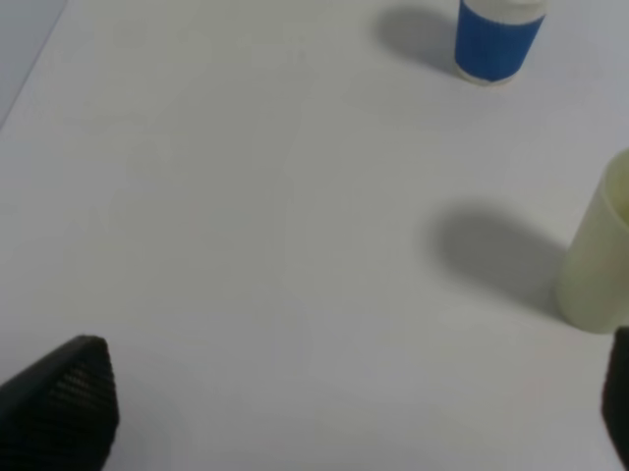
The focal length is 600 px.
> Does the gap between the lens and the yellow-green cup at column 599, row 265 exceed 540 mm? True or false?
false
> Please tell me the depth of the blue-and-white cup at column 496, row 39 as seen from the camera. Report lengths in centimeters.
~44.2 cm
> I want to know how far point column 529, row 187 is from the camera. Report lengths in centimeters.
~42.2 cm
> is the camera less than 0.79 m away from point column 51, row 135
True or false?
true
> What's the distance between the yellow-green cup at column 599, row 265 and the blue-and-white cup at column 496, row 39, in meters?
~0.209 m
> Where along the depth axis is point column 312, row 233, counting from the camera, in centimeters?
~39.8 cm
